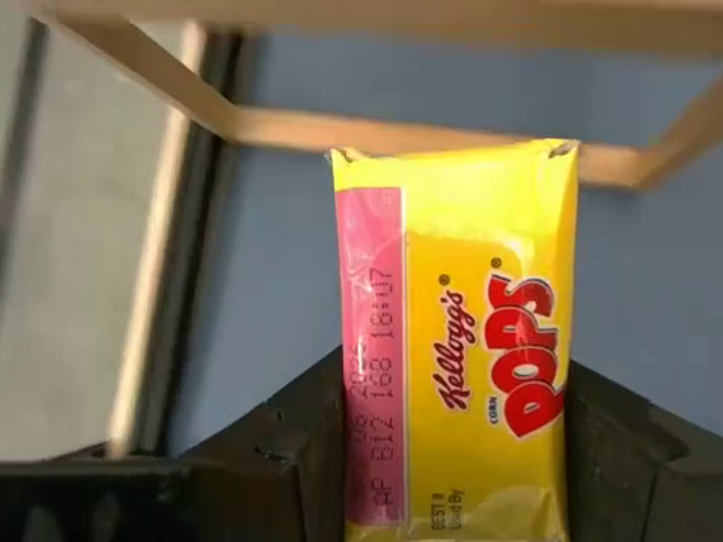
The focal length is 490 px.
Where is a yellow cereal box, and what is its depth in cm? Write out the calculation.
Position in the image: (457, 219)
Opposite edges: (344, 342), (568, 340)
Size in the image = √((568 − 344)² + (342 − 340)²) = 224 px
Real size ≈ 3.6 cm
Distance = focal length × real size / size in the image = 490 × 3.6 / 224 = 7.9 cm
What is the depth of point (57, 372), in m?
1.312
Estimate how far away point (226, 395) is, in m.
0.297
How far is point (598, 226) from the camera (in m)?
0.282
